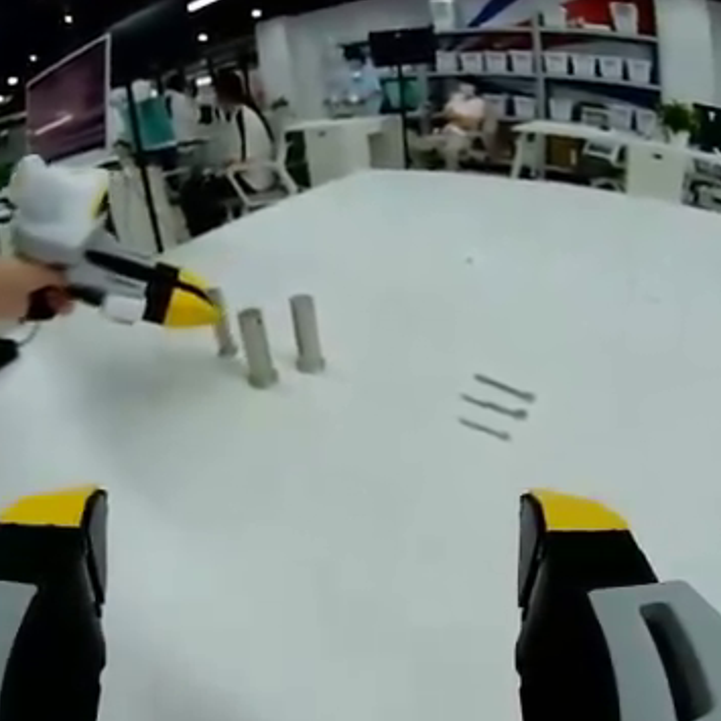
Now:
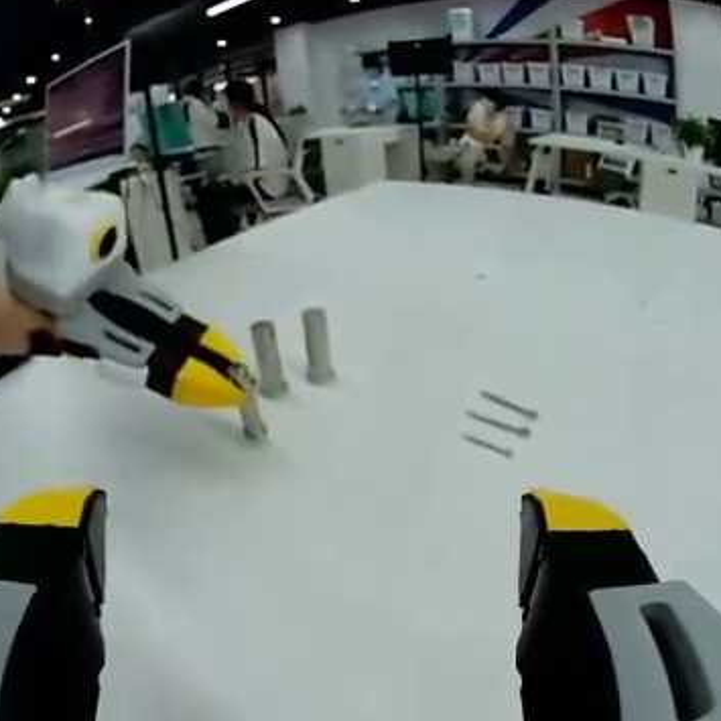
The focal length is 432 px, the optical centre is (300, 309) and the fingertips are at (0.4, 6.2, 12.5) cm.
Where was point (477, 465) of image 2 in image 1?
[472, 449]
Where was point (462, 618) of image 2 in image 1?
[458, 609]
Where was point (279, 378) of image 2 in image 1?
[268, 367]
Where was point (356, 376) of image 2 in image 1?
[345, 363]
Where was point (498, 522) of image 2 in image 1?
[496, 507]
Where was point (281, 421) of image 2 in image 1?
[271, 406]
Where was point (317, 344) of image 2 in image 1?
[306, 331]
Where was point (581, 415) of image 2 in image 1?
[572, 397]
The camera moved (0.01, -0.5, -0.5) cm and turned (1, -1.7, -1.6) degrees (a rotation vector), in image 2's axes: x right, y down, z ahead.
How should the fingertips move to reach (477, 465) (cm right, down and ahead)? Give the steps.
In image 1: (472, 449)
Lens distortion: too large to triangulate
Depth by eye ≈ 25.9 cm
Right of the camera ≈ 11.9 cm
Down from the camera ≈ 10.5 cm
From the fingertips = (right, down, depth) − fingertips = (11.9, 10.5, 25.9) − (0.4, 6.2, 12.5) = (11.5, 4.3, 13.4) cm
Is that point where the fingertips would close? no
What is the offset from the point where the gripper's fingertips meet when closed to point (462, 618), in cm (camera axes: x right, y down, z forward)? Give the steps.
In image 1: (458, 609)
Lens distortion: too large to triangulate
Depth by eye ≈ 16.4 cm
Right of the camera ≈ 8.1 cm
Down from the camera ≈ 15.5 cm
From the fingertips = (right, down, depth) − fingertips = (8.1, 15.5, 16.4) − (0.4, 6.2, 12.5) = (7.7, 9.3, 3.9) cm
Is that point where the fingertips would close? no
